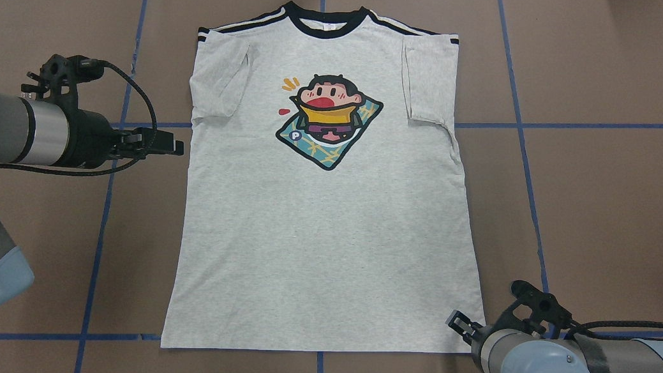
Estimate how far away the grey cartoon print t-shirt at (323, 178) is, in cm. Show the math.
Opposite edges: (183, 174), (463, 181)
Actual span ≈ 53.6 cm
Apparent span = √((463 − 183)² + (181 − 174)²) = 280 px
Focal length ≈ 450 px
Distance = focal length × actual span ÷ apparent span = 450 × 53.6 ÷ 280 = 86.1 cm
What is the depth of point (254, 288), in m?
0.783
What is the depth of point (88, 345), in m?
0.746
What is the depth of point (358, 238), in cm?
81.6
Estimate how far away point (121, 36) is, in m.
0.973
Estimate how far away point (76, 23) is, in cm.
97.9
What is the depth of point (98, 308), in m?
0.765
